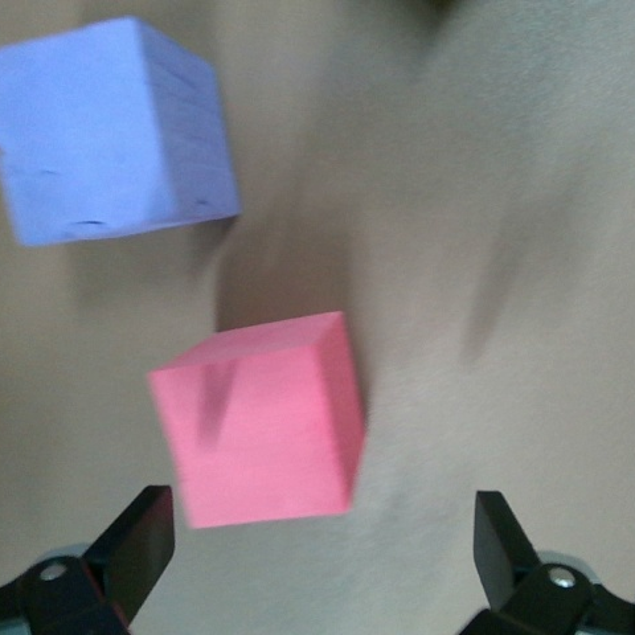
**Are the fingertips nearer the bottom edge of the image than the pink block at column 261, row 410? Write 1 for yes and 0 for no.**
1

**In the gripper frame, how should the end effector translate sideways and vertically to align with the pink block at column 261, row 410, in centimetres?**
2.2 left, then 3.2 up

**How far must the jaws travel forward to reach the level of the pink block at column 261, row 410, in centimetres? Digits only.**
1.0

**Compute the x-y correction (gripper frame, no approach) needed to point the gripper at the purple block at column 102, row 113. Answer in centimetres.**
7.0 left, then 12.8 up

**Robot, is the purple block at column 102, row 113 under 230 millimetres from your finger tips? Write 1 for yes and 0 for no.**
1

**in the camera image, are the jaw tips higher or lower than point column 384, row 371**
lower

